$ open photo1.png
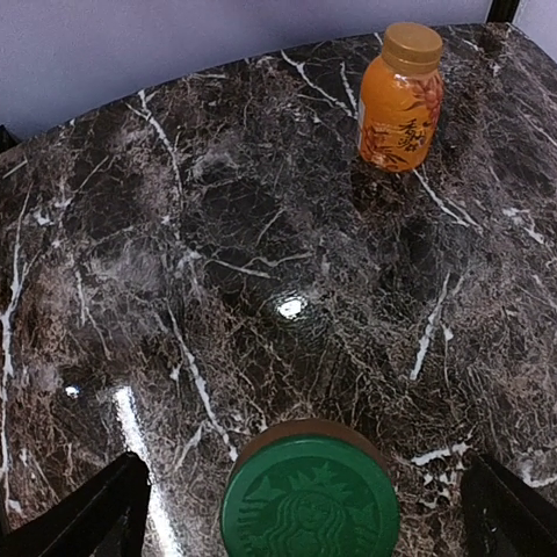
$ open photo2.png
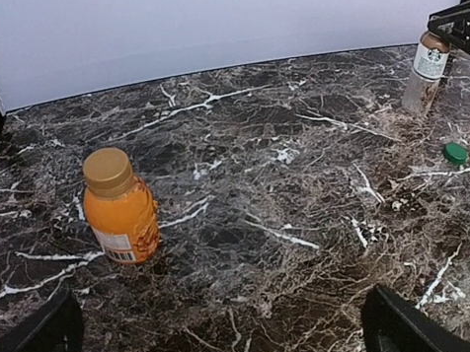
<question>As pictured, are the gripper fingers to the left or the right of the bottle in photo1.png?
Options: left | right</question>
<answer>left</answer>
